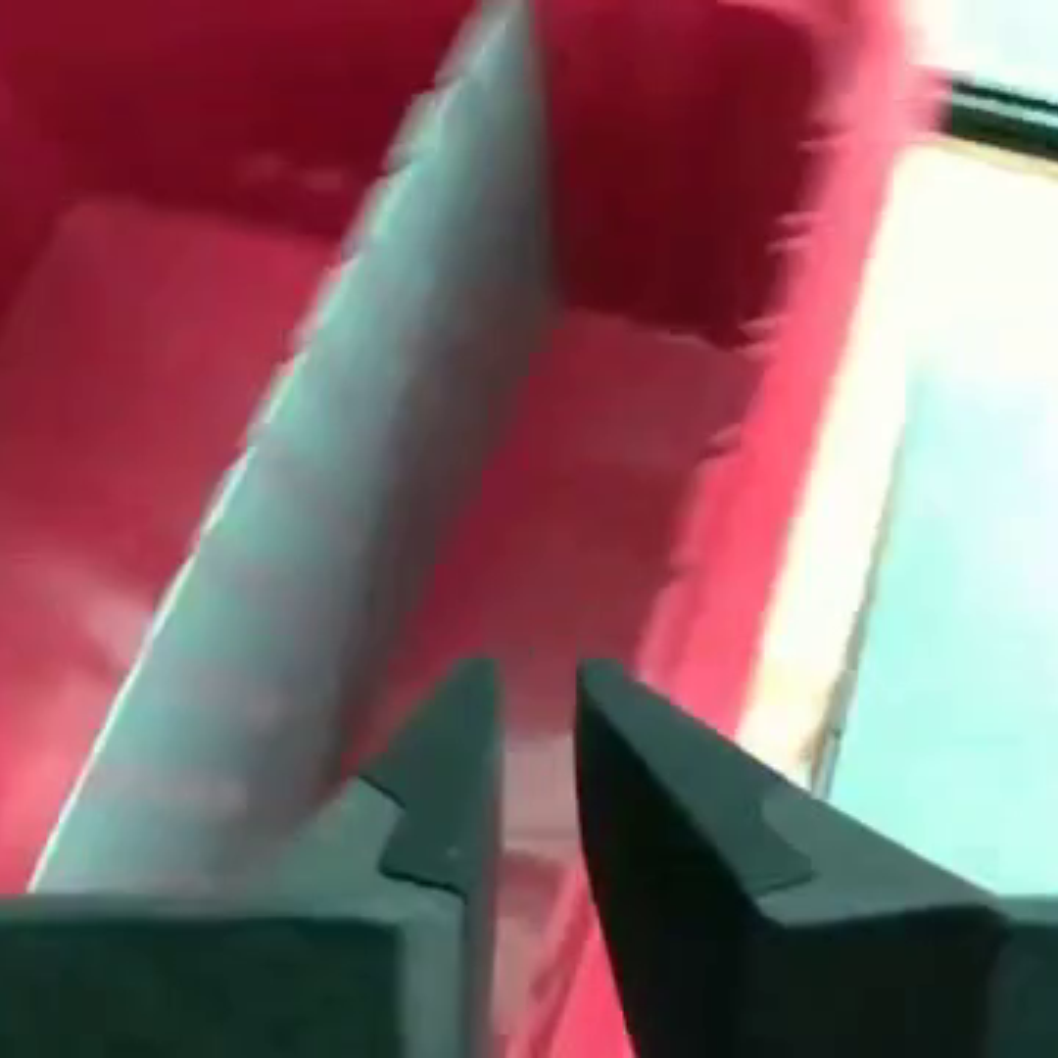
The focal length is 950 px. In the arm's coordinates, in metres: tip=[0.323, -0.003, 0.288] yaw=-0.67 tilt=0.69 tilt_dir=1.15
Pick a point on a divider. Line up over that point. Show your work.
Divider: pixel (374, 442)
Going straight down, the gripper lands at: (620, 794)
Gap right in the picture ≈ -0.067 m
Gap up in the picture ≈ 0.104 m
Picture right, in the arm's axes = (cos(yaw), sin(yaw)) = (cos(-0.67), sin(-0.67)) = (0.784, -0.621)
Picture up, in the arm's axes = (-sin(yaw), cos(yaw)) = (0.621, 0.784)
Move = gap right * picture right + gap up * picture up = -0.067 * (0.784, -0.621) + 0.104 * (0.621, 0.784) = (0.012, 0.123) m
Target = tip + move = (0.323, -0.003) + (0.012, 0.123) = (0.335, 0.120) m
Distance to move = sqrt(0.012^2 + 0.123^2) = 0.124 m
Lined up before the move (within 0.02 m)? 0.124 >= 0.02, so no
